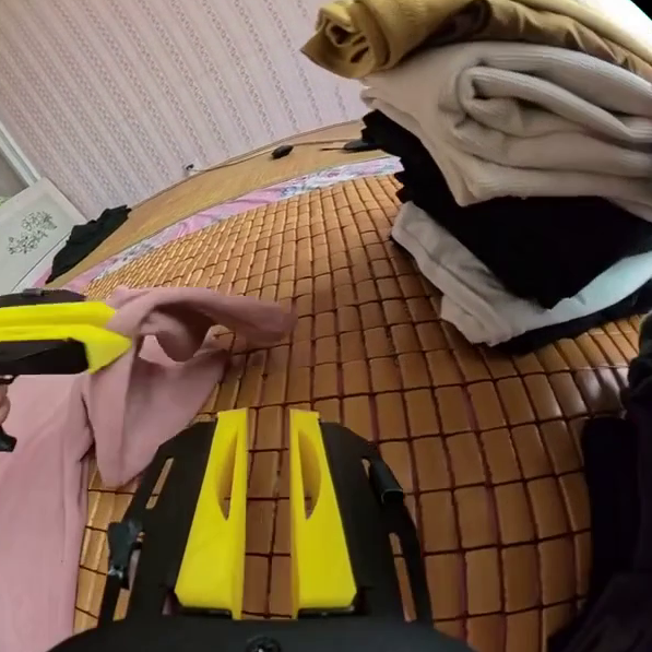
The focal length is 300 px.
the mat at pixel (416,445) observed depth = 19.8 centimeters
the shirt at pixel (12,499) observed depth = 20.7 centimeters
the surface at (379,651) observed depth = 3.2 centimeters
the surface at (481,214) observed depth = 22.3 centimeters
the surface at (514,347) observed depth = 23.6 centimeters
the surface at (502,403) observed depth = 20.7 centimeters
